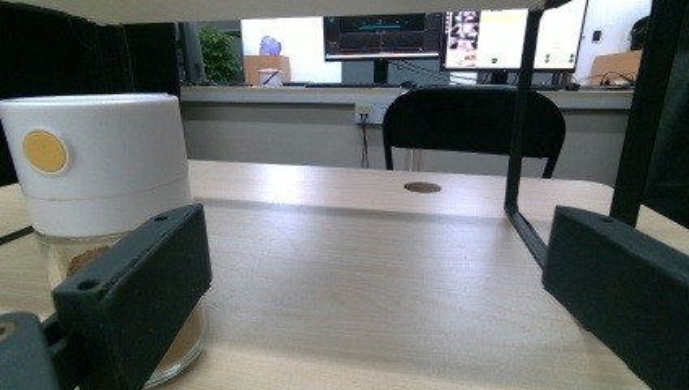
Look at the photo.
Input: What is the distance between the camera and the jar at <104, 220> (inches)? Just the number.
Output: 5.1
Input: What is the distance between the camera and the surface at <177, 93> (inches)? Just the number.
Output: 54.2
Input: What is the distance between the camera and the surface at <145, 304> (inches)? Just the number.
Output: 2.5
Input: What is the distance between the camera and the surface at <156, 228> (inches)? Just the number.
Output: 3.0
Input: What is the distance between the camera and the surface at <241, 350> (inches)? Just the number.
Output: 7.4
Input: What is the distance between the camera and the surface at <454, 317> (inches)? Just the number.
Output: 8.4
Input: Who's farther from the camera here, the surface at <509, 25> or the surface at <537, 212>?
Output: surface at <509, 25>
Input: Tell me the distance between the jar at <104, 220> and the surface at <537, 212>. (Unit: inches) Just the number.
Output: 15.7
